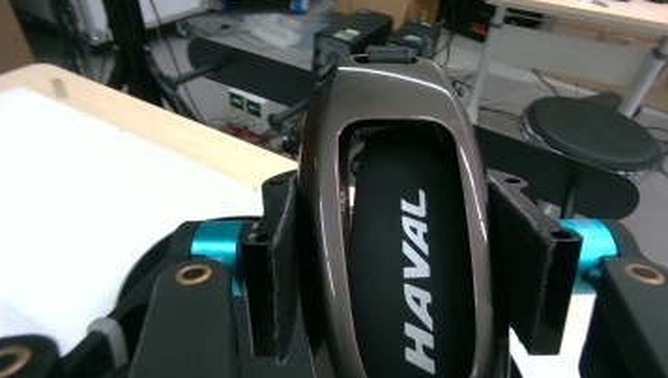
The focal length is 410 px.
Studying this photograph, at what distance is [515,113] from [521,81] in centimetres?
39.8

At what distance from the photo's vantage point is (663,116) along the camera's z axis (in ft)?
6.285

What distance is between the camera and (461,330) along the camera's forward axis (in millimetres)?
80

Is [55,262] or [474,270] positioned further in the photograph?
[55,262]

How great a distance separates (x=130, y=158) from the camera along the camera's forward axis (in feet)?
1.507

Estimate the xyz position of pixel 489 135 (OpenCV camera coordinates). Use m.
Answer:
(0.071, -0.024, 0.183)

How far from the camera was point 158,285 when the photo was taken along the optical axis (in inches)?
2.59

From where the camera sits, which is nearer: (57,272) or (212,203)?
(57,272)

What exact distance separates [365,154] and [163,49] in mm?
2298

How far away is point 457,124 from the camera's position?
0.304 feet

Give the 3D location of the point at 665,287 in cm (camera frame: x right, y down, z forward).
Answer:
(5.2, 1.5, 6.1)

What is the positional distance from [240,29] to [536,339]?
8.548 ft

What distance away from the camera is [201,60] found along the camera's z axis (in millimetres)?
245

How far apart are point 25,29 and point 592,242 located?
8.522ft

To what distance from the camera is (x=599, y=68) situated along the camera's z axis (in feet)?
5.073

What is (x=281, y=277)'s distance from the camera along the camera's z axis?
0.251 ft

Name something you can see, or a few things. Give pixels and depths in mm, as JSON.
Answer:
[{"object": "stool", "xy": [594, 133], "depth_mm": 926}, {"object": "glossy brown car key", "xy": [399, 244], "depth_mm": 85}]

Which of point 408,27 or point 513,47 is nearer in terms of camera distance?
point 513,47
